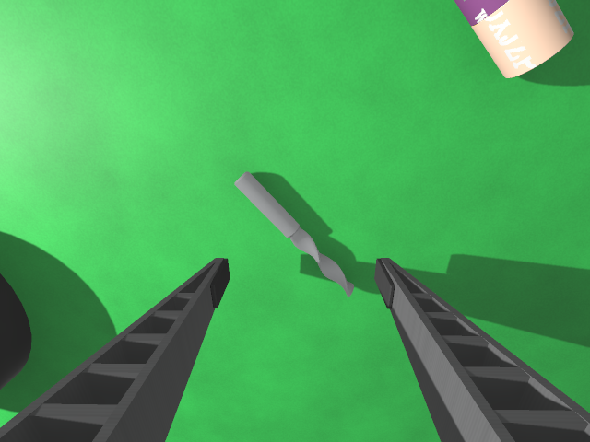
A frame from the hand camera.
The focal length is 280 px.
more distant: point [84, 103] or point [41, 272] = Point [41, 272]
nearer of point [30, 143] and point [294, 421] = Point [30, 143]
farther from lens, point [170, 434] or point [235, 258] = Point [170, 434]
distance camera to point [76, 277] = 5.3in
